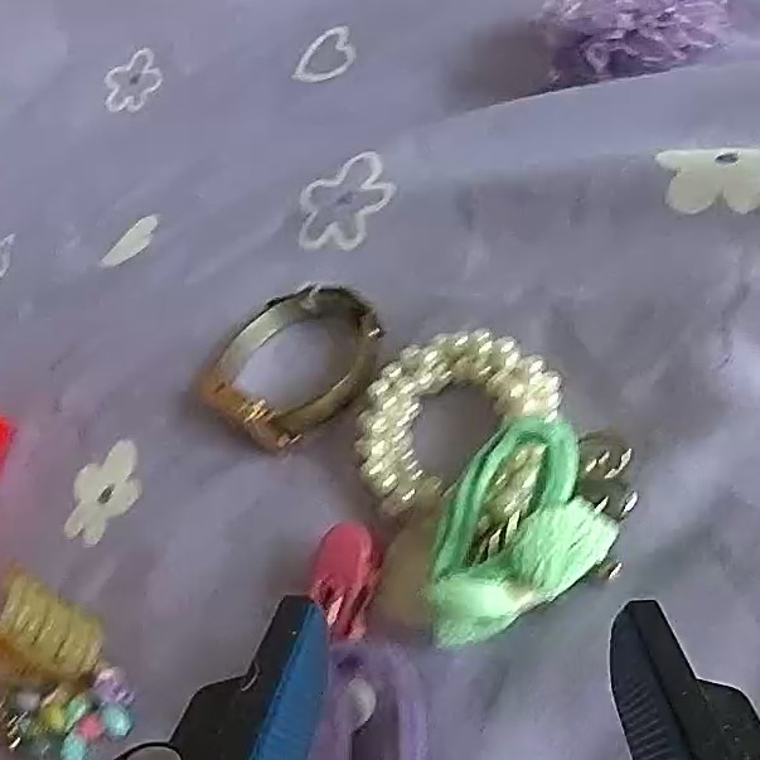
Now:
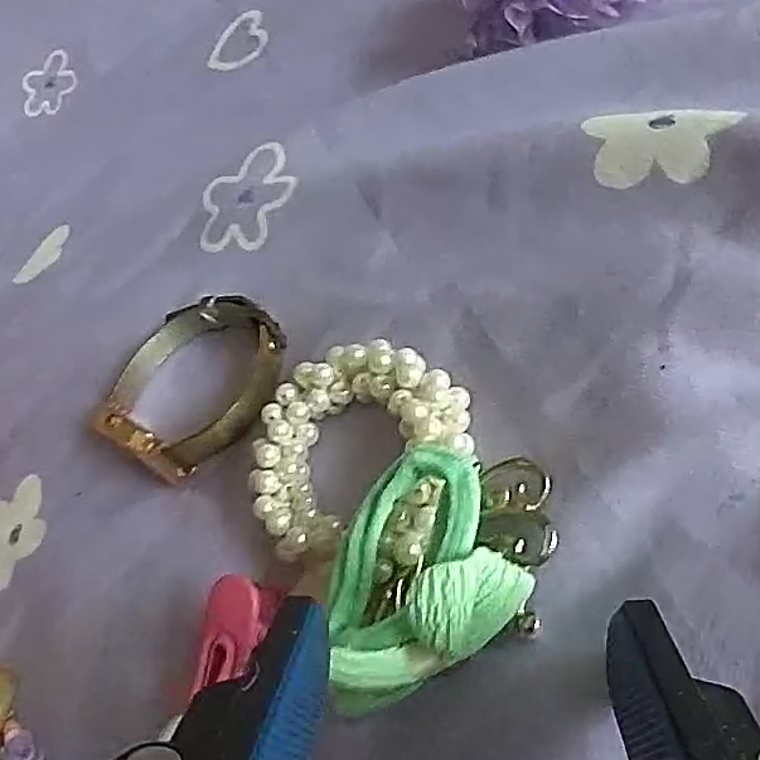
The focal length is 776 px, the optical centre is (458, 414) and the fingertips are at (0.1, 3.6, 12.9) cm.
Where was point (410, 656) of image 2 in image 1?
[510, 590]
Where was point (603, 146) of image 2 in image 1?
[675, 177]
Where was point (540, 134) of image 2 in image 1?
[618, 162]
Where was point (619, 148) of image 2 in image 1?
[689, 179]
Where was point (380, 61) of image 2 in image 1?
[465, 84]
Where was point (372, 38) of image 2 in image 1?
[457, 62]
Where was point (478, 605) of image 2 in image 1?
[570, 549]
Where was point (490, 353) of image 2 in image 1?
[576, 346]
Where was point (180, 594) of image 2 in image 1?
[285, 545]
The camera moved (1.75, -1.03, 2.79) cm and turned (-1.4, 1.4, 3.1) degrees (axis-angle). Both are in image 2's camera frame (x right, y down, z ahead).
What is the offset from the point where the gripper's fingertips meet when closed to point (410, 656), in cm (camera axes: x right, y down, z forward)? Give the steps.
Same point in image 1: (510, 590)
Lens distortion: small
Without the rotation = (510, 590) rotated by (1.4, -1.4, -3.1) degrees = (500, 567)
Shift in x = 500 − 410 = 90 px
Pixels from centre = 500 − 458 = 42 px
Depth = (focal length × move right − pixels from centre × move ahead) / shift = (776 × 1.75 − 42 × 2.79) / 90 = (1358 − 117.18) / 90 = 1240.82 / 90 = 13.8 cm
Right of the camera = (x − centre x) × depth / focal length = (410 − 458) × 13.8 / 776 = -0.9 cm
Down from the camera = (y − centre y) × depth / focal length = (656 − 414) × 13.8 / 776 = 4.3 cm
Offset = (right, down, depth) − fingertips = (-0.9, 4.3, 13.8) − (0.1, 3.6, 12.9) = (-1.0, 0.7, 0.9) cm
Between the fingers? maybe
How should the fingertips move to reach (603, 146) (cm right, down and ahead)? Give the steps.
Same point in image 1: (675, 177)
Lens distortion: too large to triangulate
Estimated depth ≈ 18.5 cm
Right of the camera ≈ 3.6 cm
Down from the camera ≈ -6.8 cm
Offset = (right, down, depth) − fingertips = (3.6, -6.8, 18.5) − (0.1, 3.6, 12.9) = (3.5, -10.4, 5.6) cm
Between the fingers? no
